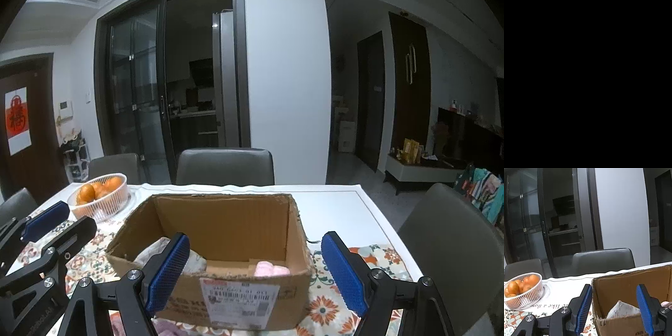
Is the pale patterned cloth at pixel (623, 309) nearer the camera than the cardboard box at pixel (627, 332), or is it the reverse? Answer in a sentence. -> Of the two, the pale patterned cloth at pixel (623, 309) and the cardboard box at pixel (627, 332), the one nearest the camera is the cardboard box.
How much farther from the viewer is the surface at (663, 242) than the surface at (600, 177)? Answer in a sentence. -> The front-to-back separation from the surface at (600, 177) back to the surface at (663, 242) is 1.8 metres.
Between the pale patterned cloth at pixel (623, 309) and the surface at (649, 189), what's the distance? Answer in a sentence. -> Measured point to point, the pale patterned cloth at pixel (623, 309) and the surface at (649, 189) are 3.8 metres apart.
Straight-line distance, the surface at (632, 303) to the surface at (594, 309)? Answer in a sentence. -> The direct distance between the surface at (632, 303) and the surface at (594, 309) works out to 0.2 metres.
How far apart are the cardboard box at pixel (627, 332) and the surface at (661, 190) in real space, point to point? Answer in a sentence. -> Measured point to point, the cardboard box at pixel (627, 332) and the surface at (661, 190) are 3.5 metres apart.
Say how much deeper the surface at (661, 190) sits than the surface at (668, 191). Answer in a sentence. -> In this image, the surface at (661, 190) is behind the surface at (668, 191) by roughly 0.3 metres.
The surface at (663, 242) and the surface at (600, 177): distance? Answer in a sentence. -> The distance separating the surface at (663, 242) and the surface at (600, 177) is roughly 2.7 metres.
